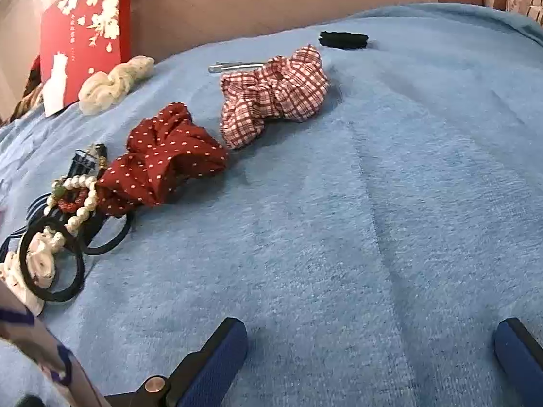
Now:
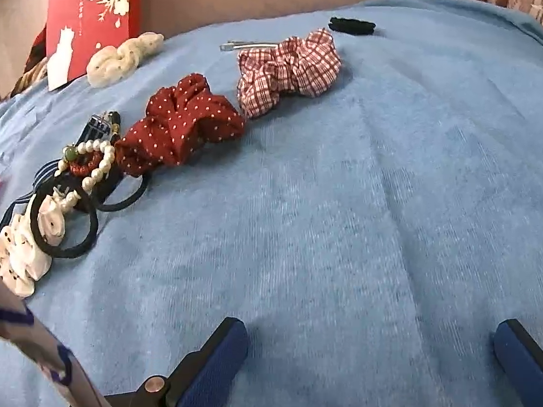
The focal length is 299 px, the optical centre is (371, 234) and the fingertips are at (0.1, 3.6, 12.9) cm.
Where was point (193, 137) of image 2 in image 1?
[170, 176]
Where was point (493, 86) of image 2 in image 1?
[491, 93]
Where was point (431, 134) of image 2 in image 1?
[428, 158]
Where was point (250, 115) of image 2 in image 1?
[233, 146]
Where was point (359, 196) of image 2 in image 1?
[347, 236]
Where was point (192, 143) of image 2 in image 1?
[169, 182]
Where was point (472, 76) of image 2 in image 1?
[470, 84]
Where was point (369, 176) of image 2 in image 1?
[359, 211]
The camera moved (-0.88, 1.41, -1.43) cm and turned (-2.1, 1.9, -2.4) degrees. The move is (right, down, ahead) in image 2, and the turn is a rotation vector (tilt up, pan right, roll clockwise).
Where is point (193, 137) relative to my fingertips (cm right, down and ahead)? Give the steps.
Same point in image 1: (170, 176)
Lens distortion: too large to triangulate
Estimated depth ~ 14.0 cm
Right of the camera ~ -10.0 cm
Down from the camera ~ -5.4 cm
Offset = (right, down, depth) - fingertips = (-10.0, -5.4, 14.0) - (0.1, 3.6, 12.9) = (-10.1, -9.0, 1.1) cm
Would the fingertips close on that exact spot? no
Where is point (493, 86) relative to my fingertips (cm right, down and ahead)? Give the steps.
Same point in image 1: (491, 93)
Lens distortion: too large to triangulate
Estimated depth ~ 22.6 cm
Right of the camera ~ 10.8 cm
Down from the camera ~ -13.1 cm
Offset = (right, down, depth) - fingertips = (10.8, -13.1, 22.6) - (0.1, 3.6, 12.9) = (10.7, -16.7, 9.7) cm
Would the fingertips close on that exact spot? no
